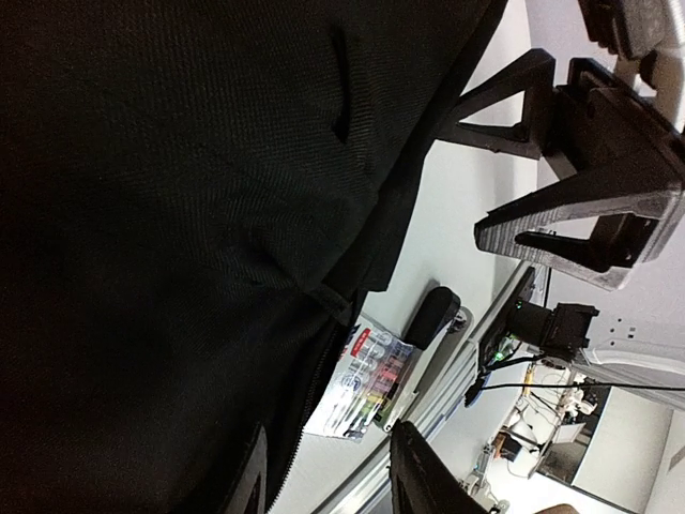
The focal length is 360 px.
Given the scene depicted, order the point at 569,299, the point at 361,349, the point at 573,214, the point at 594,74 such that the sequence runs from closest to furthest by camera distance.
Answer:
the point at 573,214
the point at 594,74
the point at 361,349
the point at 569,299

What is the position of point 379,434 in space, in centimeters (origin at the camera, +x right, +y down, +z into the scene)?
(4.9, 19.6, 35.4)

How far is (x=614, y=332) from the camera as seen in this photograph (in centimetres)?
37.1

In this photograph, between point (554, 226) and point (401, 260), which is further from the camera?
point (554, 226)

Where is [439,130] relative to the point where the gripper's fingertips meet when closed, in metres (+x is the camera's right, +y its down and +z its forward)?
(0.055, -0.115, 0.085)

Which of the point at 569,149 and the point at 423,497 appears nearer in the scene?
the point at 423,497

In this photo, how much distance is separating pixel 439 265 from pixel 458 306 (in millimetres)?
45

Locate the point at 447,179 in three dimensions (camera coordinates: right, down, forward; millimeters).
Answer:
(103, -64, 313)

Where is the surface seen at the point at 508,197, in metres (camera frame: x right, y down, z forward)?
(0.230, -0.069, 0.438)

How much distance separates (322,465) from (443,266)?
222mm

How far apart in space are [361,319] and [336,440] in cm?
13.3

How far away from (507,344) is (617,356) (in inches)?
7.27

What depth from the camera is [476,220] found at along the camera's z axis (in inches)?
14.88

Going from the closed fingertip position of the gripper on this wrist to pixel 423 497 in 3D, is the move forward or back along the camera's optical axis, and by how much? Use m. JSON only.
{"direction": "back", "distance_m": 0.032}

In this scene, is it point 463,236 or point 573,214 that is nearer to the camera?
point 573,214

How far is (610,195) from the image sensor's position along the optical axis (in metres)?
0.10

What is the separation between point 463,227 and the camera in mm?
360

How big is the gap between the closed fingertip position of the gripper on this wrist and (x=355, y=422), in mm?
220

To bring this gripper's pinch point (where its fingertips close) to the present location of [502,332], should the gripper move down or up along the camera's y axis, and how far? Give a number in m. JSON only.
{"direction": "down", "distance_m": 0.072}

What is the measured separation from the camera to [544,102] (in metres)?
0.17

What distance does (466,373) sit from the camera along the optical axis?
18.24 inches

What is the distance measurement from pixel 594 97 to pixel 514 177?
0.33 m

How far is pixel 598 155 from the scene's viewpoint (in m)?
0.15

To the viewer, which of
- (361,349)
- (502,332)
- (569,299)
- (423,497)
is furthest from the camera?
(569,299)

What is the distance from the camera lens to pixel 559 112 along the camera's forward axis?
6.77 inches

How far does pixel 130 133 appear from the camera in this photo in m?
0.08

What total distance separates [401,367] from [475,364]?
9.12 inches
